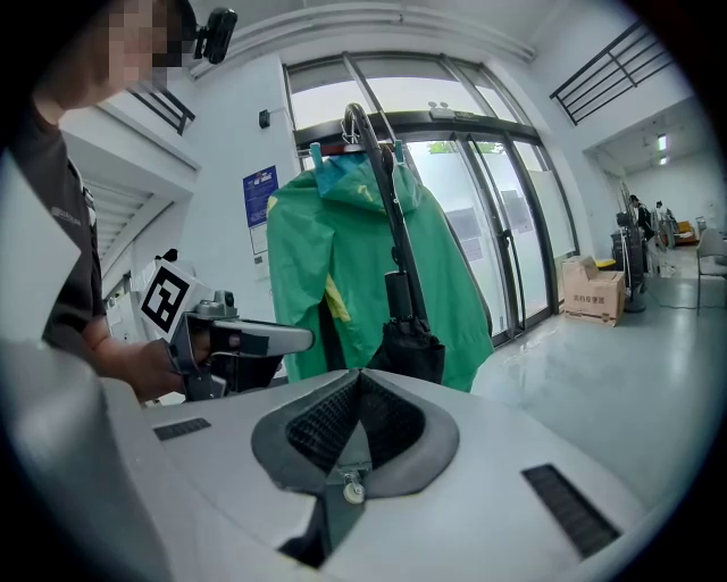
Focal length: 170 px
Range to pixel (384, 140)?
1.483 m
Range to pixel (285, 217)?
0.332 m
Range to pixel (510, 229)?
1.588 m
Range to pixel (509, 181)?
1.615 m
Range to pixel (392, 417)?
0.077 m
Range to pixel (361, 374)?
0.100 m
